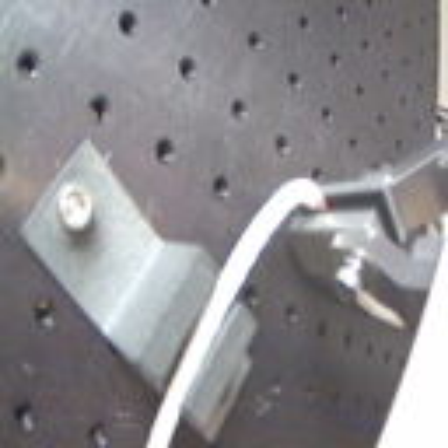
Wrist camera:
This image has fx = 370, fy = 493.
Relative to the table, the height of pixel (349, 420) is 0.000 meters.
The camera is 0.109 meters above the table.
